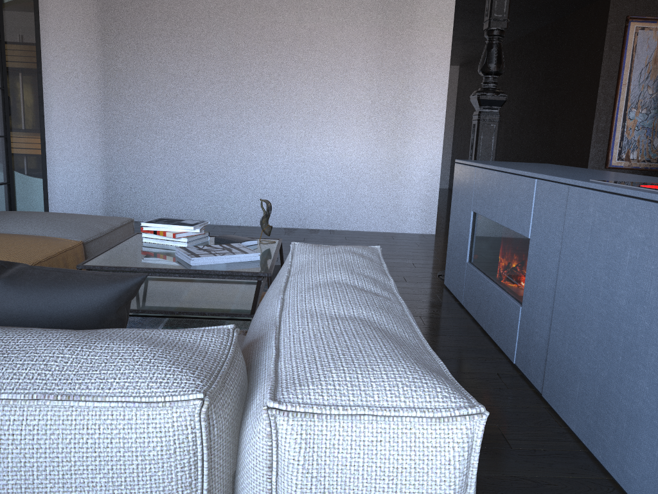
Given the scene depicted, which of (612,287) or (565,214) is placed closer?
(612,287)

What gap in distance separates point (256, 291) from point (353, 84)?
3.80 m

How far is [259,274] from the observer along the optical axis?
88.2 inches

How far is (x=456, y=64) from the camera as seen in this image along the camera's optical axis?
11.1 m

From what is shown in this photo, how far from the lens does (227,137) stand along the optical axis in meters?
5.67

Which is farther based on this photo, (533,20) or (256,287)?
(533,20)

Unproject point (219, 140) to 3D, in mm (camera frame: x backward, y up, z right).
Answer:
(-5676, 1096, -1091)

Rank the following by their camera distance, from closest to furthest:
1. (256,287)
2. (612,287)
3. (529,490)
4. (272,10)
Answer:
1. (529,490)
2. (612,287)
3. (256,287)
4. (272,10)

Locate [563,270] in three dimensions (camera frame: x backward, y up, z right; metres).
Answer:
(-2.05, -0.07, 0.84)

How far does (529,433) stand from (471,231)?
1528mm

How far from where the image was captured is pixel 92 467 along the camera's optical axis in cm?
66

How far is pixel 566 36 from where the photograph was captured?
6.46 metres

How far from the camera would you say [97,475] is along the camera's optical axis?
26.2 inches

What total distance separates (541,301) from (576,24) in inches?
203

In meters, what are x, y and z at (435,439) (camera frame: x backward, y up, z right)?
(-0.66, -0.22, 0.12)

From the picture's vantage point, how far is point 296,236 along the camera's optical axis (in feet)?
17.7

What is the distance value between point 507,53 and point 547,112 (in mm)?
1986

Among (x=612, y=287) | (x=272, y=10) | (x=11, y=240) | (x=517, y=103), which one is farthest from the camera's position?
(x=517, y=103)

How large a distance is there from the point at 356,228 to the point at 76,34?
10.8 ft

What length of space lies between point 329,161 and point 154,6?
2.21 meters

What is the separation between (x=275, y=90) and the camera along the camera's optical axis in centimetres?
559

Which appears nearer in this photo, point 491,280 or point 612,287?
point 612,287

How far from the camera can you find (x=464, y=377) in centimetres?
235
